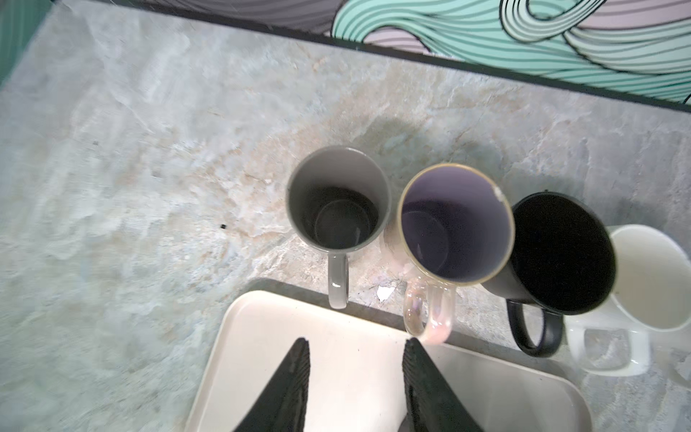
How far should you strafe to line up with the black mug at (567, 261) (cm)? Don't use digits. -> right by nineteen centimetres
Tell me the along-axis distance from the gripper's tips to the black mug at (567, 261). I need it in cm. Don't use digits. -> eleven centimetres
